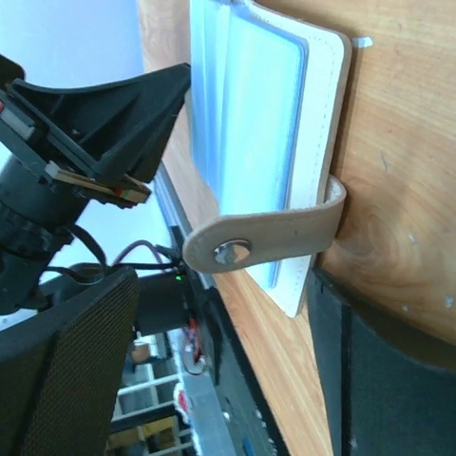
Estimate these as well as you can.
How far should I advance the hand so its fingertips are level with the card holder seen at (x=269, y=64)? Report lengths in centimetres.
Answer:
4.3 cm forward.
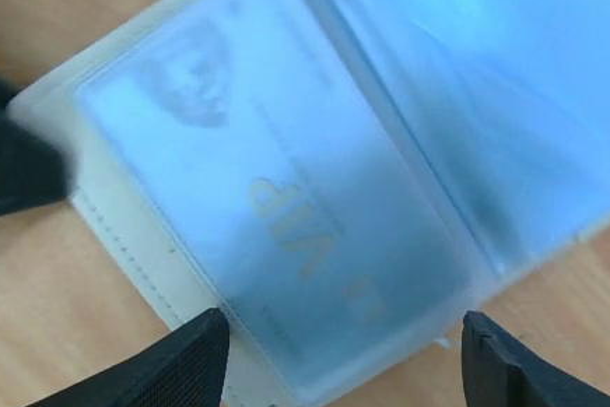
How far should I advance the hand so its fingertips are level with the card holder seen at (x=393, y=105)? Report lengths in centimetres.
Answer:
3.9 cm forward.
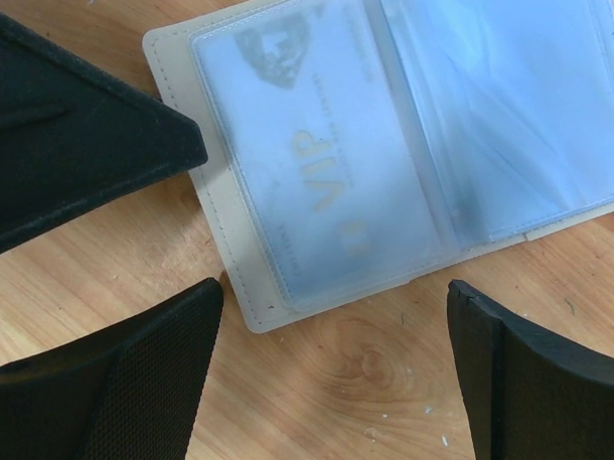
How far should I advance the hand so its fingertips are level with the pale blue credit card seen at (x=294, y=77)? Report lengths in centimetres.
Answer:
4.6 cm forward.
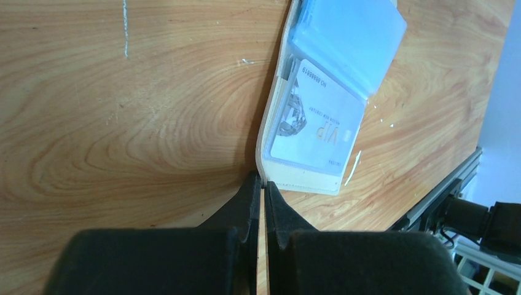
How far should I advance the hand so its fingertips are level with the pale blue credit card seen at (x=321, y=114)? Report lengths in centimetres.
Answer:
4.5 cm forward.
